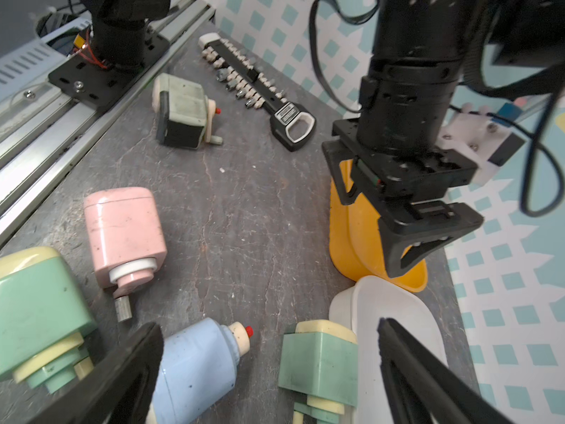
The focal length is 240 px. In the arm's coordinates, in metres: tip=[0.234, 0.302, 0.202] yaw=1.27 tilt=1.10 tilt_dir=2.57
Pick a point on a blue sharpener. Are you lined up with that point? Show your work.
Blue sharpener: at (198, 367)
Going straight down, the gripper lands at: (199, 351)
Error right in the picture ≈ 0.000 m
Error up in the picture ≈ -0.009 m
Picture right, in the arm's axes = (cos(yaw), sin(yaw)) = (cos(1.27), sin(1.27)) = (0.296, 0.955)
Picture up, in the arm's axes = (-sin(yaw), cos(yaw)) = (-0.955, 0.296)
Move = error right · picture right + error up · picture up = 0.000 · (0.296, 0.955) + (-0.009) · (-0.955, 0.296) = (0.009, -0.003) m
New position = tip + move = (0.234, 0.302) + (0.009, -0.003) = (0.243, 0.299) m
Length of the move = √(0.009² + (-0.003)²) = 0.009 m
Lined up (within 0.02 m)? 0.009 < 0.02, so yes
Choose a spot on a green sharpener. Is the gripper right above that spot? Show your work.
Green sharpener: at (316, 364)
Going straight down, the gripper lands at: (199, 351)
Error right in the picture ≈ 0.117 m
Error up in the picture ≈ -0.005 m
Picture right, in the arm's axes = (cos(yaw), sin(yaw)) = (cos(1.27), sin(1.27)) = (0.296, 0.955)
Picture up, in the arm's axes = (-sin(yaw), cos(yaw)) = (-0.955, 0.296)
Move = error right · picture right + error up · picture up = 0.117 · (0.296, 0.955) + (-0.005) · (-0.955, 0.296) = (0.039, 0.110) m
New position = tip + move = (0.234, 0.302) + (0.039, 0.110) = (0.273, 0.412) m
Length of the move = √(0.039² + 0.110²) = 0.117 m
Lined up (within 0.02 m)? 0.117 ≥ 0.02, so no
